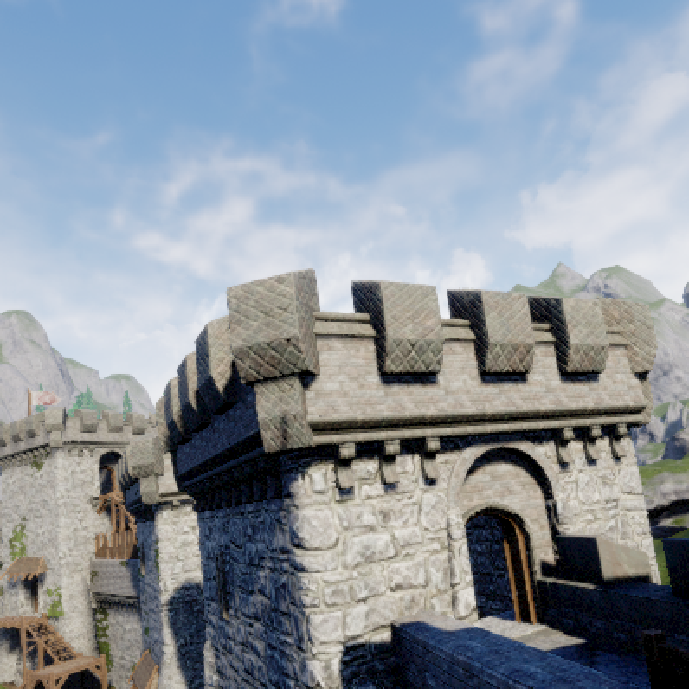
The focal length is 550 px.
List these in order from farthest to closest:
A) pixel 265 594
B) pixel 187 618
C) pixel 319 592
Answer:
pixel 187 618, pixel 265 594, pixel 319 592

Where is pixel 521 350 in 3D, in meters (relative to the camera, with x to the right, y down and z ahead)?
(4.02, 0.20, 12.33)

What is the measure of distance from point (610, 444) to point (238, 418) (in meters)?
9.58

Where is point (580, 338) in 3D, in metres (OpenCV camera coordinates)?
(5.73, -0.08, 13.19)

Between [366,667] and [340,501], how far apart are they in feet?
10.1

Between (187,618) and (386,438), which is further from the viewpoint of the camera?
(187,618)

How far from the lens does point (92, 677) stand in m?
43.3

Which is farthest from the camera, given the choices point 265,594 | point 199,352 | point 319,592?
point 199,352

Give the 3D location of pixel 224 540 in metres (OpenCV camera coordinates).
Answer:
(-3.33, 5.55, 15.08)

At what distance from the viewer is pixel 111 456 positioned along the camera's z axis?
53.2 meters

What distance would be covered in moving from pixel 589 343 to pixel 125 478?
26.6m

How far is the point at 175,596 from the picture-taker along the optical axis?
26323mm

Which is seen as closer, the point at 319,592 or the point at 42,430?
the point at 319,592

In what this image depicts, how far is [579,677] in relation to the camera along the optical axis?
5.88 metres

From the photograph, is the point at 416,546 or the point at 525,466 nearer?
the point at 416,546

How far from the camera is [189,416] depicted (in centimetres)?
1470

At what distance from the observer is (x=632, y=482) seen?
14011 mm

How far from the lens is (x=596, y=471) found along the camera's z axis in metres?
13.5

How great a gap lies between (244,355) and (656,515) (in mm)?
56630

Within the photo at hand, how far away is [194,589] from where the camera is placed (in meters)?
26.8

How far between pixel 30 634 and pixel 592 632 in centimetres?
5258

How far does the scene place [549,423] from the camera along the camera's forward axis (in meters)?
12.8

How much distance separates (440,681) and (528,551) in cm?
517
